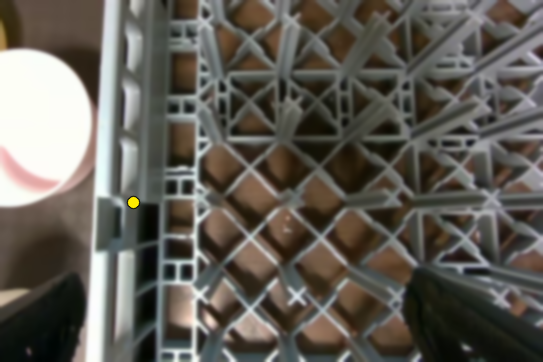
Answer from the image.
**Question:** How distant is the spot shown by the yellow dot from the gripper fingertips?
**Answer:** Around 14.2 cm.

